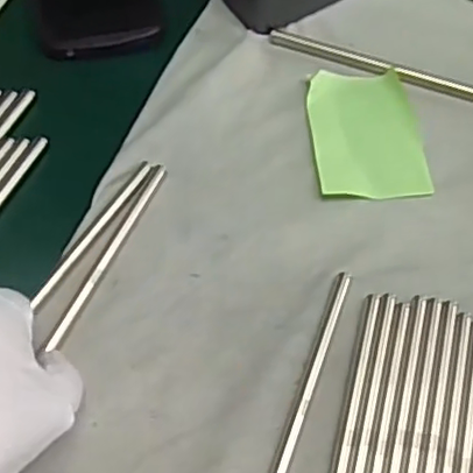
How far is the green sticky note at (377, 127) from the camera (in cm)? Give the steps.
Edges: (372, 76), (372, 200)
True size ~ 7.2 cm
Size in the image = 200 - 76 = 124 px
Focal length ~ 710 px
Depth = focal length * true size / size in the image = 710 * 7.2 / 124 = 41.2 cm
